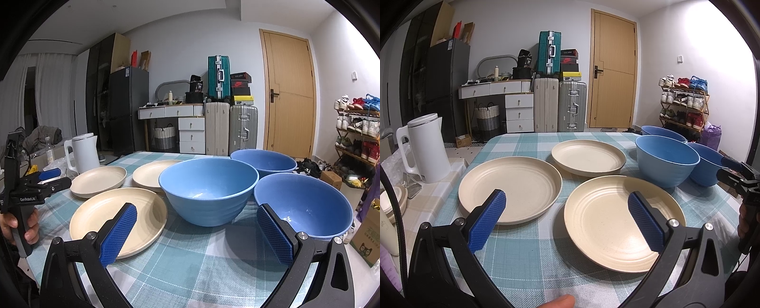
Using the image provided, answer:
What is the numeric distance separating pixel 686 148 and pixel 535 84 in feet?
5.459

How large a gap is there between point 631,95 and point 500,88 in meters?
2.220

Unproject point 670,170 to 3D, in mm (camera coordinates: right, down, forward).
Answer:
(192, 39, 212)

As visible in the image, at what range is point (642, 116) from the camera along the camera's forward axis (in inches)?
93.79

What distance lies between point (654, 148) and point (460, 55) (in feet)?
7.833

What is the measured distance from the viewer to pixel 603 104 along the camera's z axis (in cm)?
239.3

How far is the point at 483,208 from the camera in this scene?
75 millimetres

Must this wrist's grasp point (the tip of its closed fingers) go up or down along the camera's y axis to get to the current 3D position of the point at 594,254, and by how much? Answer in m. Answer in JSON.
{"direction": "down", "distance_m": 0.087}

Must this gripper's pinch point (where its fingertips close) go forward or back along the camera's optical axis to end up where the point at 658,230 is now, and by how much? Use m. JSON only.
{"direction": "back", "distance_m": 0.074}

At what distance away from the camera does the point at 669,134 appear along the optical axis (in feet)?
1.446

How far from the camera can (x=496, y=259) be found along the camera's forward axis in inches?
4.89

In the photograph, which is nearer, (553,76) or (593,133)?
(593,133)

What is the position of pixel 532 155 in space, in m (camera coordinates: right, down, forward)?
(-0.094, 0.019, 0.405)

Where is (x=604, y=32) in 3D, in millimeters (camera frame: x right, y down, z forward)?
(670, -2012, 1844)

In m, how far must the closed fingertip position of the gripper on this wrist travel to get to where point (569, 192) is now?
0.141

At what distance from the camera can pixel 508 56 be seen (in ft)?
5.607

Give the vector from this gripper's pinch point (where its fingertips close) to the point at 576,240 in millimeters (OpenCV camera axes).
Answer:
(13, 76, 18)

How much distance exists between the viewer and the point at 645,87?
2.169 meters

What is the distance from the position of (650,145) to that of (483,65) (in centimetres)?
237.3

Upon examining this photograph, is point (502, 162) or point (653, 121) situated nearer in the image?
point (502, 162)

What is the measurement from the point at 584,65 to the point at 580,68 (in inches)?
3.58

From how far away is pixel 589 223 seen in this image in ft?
0.617

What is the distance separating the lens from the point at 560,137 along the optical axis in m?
0.554

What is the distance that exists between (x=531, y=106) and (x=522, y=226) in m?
1.669

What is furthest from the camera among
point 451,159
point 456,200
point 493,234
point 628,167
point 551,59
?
point 551,59

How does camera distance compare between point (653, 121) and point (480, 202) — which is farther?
point (653, 121)

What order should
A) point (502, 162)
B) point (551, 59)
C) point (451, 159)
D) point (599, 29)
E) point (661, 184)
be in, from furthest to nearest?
1. point (599, 29)
2. point (551, 59)
3. point (451, 159)
4. point (502, 162)
5. point (661, 184)
